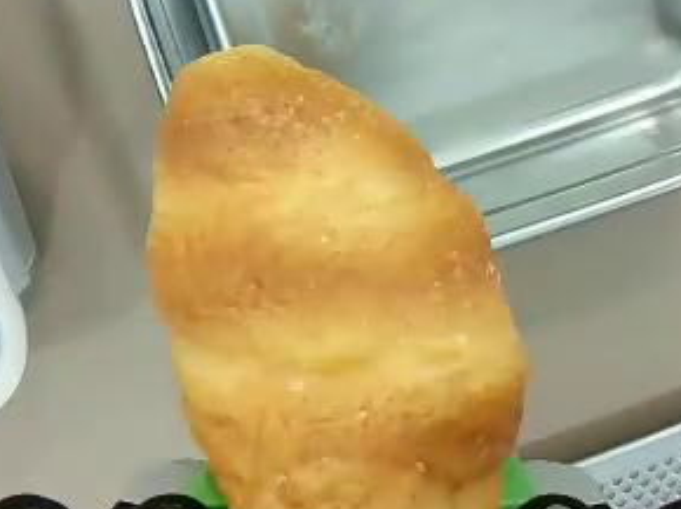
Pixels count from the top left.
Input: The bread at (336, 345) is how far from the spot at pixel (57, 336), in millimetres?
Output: 231 millimetres.
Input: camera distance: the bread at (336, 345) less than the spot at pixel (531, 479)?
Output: Yes.
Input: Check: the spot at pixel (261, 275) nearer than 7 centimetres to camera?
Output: No.
